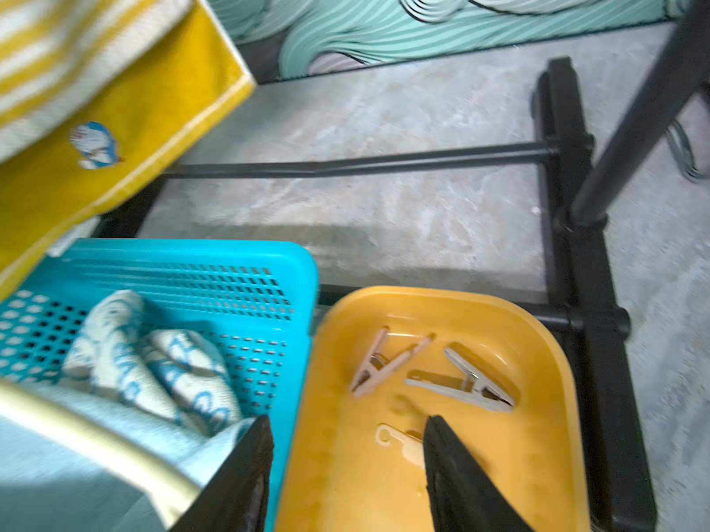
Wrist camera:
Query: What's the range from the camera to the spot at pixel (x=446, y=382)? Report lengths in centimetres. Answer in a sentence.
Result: Along the camera's viewing axis, the spot at pixel (x=446, y=382) is 25.0 cm out.
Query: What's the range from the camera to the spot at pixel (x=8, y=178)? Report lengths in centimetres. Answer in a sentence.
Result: Along the camera's viewing axis, the spot at pixel (x=8, y=178) is 26.0 cm out.
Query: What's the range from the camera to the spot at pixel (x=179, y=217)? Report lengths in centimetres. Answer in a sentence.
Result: Along the camera's viewing axis, the spot at pixel (x=179, y=217) is 42.6 cm out.
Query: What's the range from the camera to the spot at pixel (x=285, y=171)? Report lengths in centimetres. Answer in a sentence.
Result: Along the camera's viewing axis, the spot at pixel (x=285, y=171) is 38.0 cm out.
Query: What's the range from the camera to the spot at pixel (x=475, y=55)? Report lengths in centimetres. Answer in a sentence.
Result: Along the camera's viewing axis, the spot at pixel (x=475, y=55) is 42.5 cm out.
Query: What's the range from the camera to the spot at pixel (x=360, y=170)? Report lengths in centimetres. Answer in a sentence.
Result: Along the camera's viewing axis, the spot at pixel (x=360, y=170) is 35.4 cm out.
